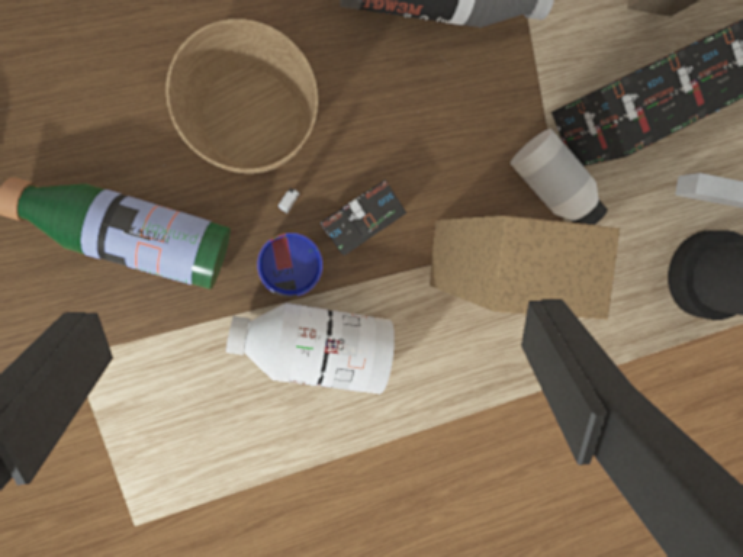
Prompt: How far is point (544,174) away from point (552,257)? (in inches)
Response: 5.4 inches

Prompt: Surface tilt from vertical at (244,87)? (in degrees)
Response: 90°

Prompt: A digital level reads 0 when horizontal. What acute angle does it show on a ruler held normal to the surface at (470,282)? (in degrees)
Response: 0°

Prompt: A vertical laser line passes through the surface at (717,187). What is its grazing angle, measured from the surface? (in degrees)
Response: 89°

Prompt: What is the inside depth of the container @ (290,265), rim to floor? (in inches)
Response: 0.9 inches

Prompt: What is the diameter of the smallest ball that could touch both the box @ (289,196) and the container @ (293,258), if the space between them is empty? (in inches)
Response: 0.7 inches

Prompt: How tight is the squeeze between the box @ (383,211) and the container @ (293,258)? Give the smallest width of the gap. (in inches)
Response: 0.6 inches

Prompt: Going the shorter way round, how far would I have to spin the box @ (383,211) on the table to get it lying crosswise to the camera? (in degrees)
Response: 34°

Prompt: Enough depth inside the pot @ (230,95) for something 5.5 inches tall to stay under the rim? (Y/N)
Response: N

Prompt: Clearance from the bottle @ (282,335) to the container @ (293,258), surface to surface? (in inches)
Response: 0.2 inches

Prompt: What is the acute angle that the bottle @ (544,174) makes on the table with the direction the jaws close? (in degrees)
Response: 46°

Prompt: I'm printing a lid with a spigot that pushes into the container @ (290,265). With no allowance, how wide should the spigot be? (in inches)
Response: 2.0 inches

